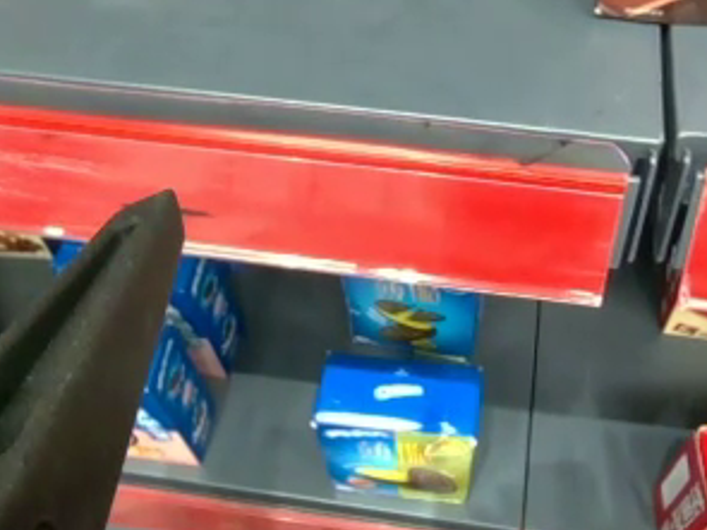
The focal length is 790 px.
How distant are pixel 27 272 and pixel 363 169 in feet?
1.776

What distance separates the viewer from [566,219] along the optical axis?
0.207 m

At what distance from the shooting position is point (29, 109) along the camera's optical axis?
23.1cm

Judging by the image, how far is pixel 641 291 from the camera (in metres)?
0.624

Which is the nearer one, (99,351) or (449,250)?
(99,351)

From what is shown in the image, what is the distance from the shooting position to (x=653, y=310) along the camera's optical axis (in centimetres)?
61.4

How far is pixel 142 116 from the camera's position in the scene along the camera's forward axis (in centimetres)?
22.7

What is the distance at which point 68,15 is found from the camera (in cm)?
24.6

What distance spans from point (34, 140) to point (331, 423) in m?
0.294

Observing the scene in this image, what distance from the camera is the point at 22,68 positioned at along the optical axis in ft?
0.770

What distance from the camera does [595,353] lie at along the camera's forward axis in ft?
1.988

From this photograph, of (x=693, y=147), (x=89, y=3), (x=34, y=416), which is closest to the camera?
(x=34, y=416)

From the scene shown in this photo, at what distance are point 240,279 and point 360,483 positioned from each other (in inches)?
7.99

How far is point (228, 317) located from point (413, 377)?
0.186m

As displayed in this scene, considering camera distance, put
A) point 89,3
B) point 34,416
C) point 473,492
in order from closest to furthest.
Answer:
point 34,416, point 89,3, point 473,492

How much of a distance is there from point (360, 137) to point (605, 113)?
0.067m

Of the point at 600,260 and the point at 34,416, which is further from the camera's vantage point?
the point at 600,260

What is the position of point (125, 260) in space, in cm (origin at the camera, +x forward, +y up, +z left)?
(10.5, 0.1, 2.9)

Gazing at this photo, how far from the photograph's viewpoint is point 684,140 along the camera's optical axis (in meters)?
0.199

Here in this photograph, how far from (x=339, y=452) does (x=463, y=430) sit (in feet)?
0.291

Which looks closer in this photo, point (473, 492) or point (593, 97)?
point (593, 97)

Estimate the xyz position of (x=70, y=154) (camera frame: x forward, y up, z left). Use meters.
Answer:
(0.231, 0.032, 0.080)

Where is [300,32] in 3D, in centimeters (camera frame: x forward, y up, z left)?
(23.3, 6.9, 1.5)
